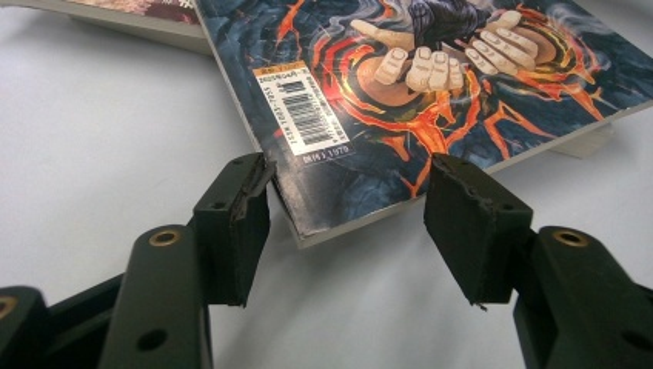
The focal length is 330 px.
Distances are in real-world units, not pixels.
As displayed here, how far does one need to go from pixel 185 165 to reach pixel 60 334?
76 millimetres

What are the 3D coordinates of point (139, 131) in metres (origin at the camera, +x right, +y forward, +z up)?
(-0.074, 0.132, 0.021)

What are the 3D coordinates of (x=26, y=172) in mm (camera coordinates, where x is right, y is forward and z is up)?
(-105, 116, 4)

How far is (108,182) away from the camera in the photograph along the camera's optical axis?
0.12 meters

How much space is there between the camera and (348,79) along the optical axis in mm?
120

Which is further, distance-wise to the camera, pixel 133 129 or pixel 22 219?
pixel 133 129

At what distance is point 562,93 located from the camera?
131 mm

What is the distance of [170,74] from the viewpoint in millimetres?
151

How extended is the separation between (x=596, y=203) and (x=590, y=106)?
45mm

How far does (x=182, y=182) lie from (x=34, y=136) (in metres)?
0.06

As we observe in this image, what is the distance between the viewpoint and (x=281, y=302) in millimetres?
105

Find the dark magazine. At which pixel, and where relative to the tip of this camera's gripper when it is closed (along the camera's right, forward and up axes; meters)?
(430,99), offset (0.027, 0.007, 0.037)

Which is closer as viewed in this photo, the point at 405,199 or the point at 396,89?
the point at 405,199

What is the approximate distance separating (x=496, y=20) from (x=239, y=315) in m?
0.17

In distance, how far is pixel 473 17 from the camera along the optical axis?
155 mm

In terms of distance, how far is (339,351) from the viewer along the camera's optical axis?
99mm

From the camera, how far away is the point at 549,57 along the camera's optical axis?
144 mm

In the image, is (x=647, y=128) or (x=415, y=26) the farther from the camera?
(x=647, y=128)
